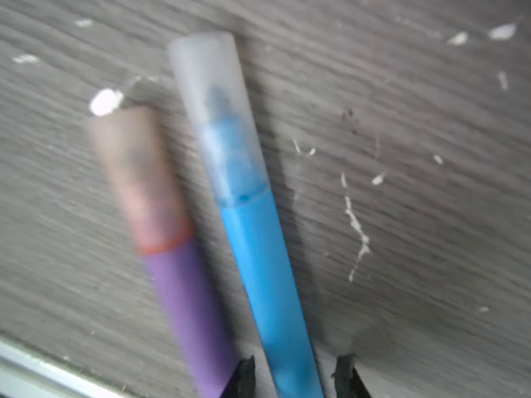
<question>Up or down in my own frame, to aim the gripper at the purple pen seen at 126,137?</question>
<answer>In the end effector's frame, pointing straight at the purple pen seen at 126,137 requires the gripper to move up.</answer>
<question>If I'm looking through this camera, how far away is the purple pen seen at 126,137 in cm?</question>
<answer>The purple pen seen at 126,137 is at a depth of 8.1 cm.</answer>
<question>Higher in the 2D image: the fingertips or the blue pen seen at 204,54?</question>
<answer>In the 2D image, the blue pen seen at 204,54 appears higher than the fingertips.</answer>
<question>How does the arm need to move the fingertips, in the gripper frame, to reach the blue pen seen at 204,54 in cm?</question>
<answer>My fingers reach the blue pen seen at 204,54 once I move 1.9 cm left, 8.7 cm up and 0.9 cm forward.</answer>
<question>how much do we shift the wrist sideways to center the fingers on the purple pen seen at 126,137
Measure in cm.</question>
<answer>Compared with the fingertips, the purple pen seen at 126,137 sits off to the side by 4.7 cm left.</answer>
